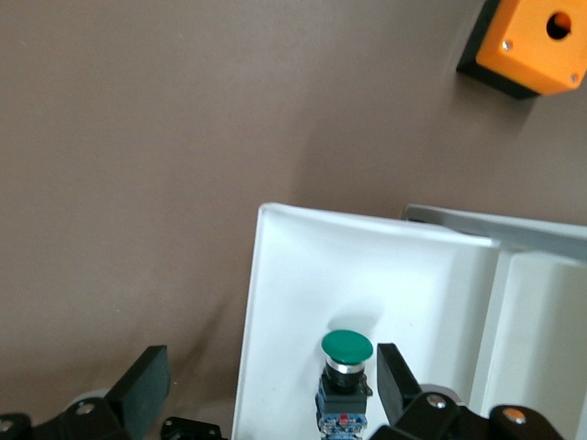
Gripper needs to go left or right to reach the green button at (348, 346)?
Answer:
Right.
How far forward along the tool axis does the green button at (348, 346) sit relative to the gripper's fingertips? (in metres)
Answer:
0.088 m.
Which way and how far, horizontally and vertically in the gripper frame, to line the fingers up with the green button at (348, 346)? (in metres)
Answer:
0.050 m right / 0.042 m down.
